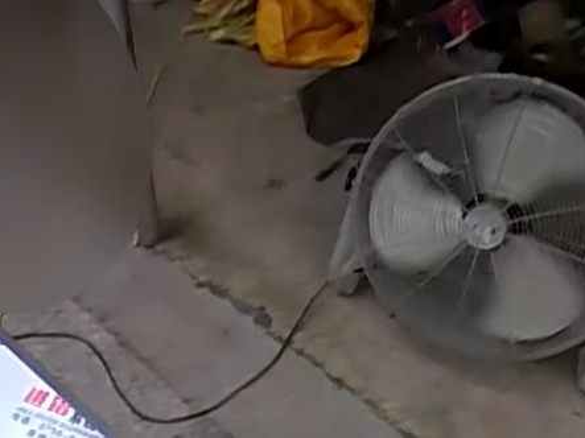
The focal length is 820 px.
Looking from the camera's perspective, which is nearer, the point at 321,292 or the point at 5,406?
the point at 5,406

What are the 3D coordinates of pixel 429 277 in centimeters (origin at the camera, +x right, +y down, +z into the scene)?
(26.3, 11.3, 156.9)

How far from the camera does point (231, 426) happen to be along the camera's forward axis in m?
1.544

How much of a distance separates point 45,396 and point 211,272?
141.6 cm

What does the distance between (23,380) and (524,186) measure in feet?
4.186

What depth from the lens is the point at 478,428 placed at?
150.6 centimetres

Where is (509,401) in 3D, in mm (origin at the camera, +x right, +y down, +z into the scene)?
(400, 338, 1512)

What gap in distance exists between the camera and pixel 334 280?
1.713m

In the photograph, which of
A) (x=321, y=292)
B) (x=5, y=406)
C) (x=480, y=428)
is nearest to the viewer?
(x=5, y=406)

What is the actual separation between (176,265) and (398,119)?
22.16 inches

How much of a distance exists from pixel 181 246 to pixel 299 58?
2.585ft

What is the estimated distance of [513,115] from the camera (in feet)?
4.928

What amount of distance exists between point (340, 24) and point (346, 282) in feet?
3.508

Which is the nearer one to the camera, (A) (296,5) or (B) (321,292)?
(B) (321,292)

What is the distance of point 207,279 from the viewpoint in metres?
1.753

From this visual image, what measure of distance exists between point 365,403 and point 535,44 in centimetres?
156.2

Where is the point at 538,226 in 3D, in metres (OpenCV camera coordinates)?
(0.451, 0.013, 1.504)

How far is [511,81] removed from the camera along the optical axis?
1.542m

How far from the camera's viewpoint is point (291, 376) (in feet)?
5.209

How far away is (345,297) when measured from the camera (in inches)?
68.23

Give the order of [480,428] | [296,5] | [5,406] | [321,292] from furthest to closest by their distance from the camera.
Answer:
[296,5], [321,292], [480,428], [5,406]

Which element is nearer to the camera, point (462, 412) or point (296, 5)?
point (462, 412)

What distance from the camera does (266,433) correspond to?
154.4cm
